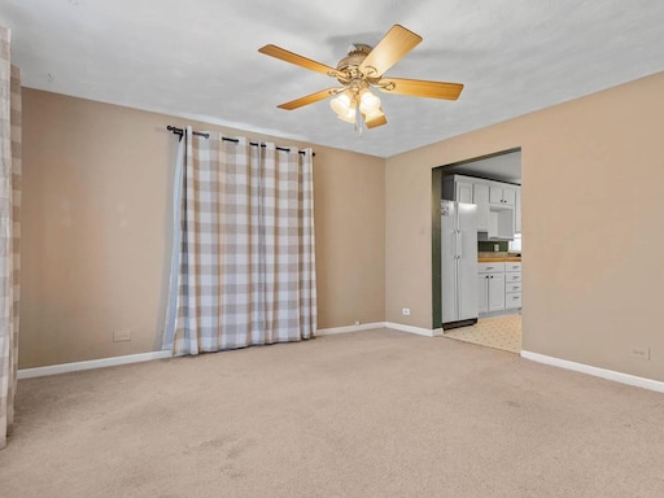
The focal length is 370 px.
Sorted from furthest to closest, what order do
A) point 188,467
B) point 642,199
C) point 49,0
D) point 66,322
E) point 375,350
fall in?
1. point 375,350
2. point 66,322
3. point 642,199
4. point 49,0
5. point 188,467

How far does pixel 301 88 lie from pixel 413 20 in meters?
1.21

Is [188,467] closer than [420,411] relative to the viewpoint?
Yes

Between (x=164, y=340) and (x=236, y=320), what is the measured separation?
723 mm

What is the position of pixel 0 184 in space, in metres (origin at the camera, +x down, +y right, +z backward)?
(-0.35, -1.79, -2.11)

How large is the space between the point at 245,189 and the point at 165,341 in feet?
5.84

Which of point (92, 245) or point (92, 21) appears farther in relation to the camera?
point (92, 245)

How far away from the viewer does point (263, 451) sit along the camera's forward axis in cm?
197

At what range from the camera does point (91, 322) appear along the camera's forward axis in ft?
11.6

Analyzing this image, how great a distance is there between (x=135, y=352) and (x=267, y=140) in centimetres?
269

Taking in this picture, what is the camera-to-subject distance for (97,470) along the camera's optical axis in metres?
1.84

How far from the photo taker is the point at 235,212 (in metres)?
4.14

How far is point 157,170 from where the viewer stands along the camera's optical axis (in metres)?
3.86

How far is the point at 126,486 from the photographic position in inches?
66.9

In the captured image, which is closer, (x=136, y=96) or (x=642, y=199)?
(x=642, y=199)

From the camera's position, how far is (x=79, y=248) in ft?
11.5

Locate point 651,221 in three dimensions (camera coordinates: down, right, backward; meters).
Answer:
(-0.22, 2.50, -2.80)

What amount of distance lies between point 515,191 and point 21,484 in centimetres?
695

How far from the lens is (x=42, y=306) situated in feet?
10.9

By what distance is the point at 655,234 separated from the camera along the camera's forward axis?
9.12 feet

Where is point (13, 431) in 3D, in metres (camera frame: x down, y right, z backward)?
(1.08, -1.88, -2.27)

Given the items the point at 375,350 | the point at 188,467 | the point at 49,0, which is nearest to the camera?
the point at 188,467

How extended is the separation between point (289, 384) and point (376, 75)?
2350 mm
